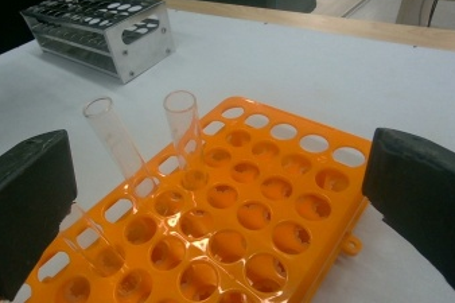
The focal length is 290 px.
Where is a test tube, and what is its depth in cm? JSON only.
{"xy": [105, 123], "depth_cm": 14.1}
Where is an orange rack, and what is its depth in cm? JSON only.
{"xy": [238, 240], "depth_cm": 15.3}
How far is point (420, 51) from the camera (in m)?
0.329
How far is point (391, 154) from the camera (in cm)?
7.3
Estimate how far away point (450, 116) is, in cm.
25.1
